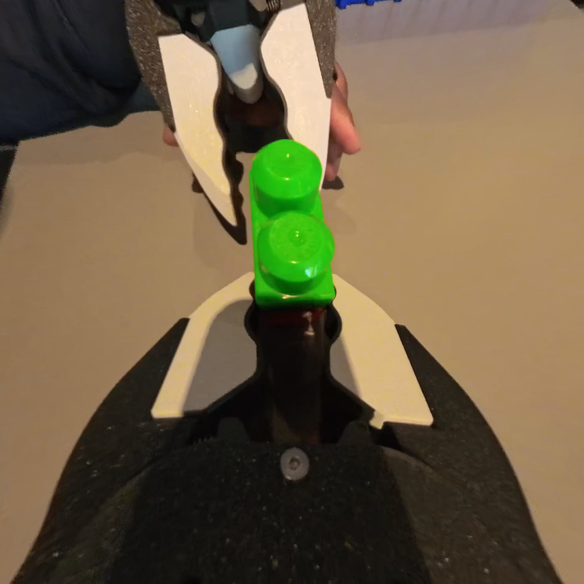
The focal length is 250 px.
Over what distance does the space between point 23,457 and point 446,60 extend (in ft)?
1.499

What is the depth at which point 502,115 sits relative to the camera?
0.213 meters

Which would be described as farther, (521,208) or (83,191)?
(83,191)

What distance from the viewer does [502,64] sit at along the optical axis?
0.775ft

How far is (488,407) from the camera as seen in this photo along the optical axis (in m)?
0.137

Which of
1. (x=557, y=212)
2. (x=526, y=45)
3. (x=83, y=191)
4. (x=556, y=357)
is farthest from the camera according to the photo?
(x=526, y=45)

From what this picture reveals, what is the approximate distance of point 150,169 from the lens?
0.212 metres

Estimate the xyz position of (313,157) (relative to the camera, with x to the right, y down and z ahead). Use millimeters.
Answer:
(8, -50, 91)

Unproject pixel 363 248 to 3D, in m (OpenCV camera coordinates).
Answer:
(0.051, -0.032, 0.176)

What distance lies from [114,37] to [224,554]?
0.311 meters

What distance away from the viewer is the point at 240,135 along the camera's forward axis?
0.721 ft

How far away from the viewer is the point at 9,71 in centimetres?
19.3

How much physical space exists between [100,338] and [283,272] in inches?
6.03

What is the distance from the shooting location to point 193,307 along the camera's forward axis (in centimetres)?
16.7

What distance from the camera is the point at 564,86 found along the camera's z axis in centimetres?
22.1

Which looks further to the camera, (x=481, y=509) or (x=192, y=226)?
(x=192, y=226)

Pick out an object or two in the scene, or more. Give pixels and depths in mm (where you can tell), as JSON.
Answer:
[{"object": "green block", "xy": [290, 240], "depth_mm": 79}, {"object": "dark red block", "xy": [284, 316]}]

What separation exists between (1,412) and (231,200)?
19.0 centimetres
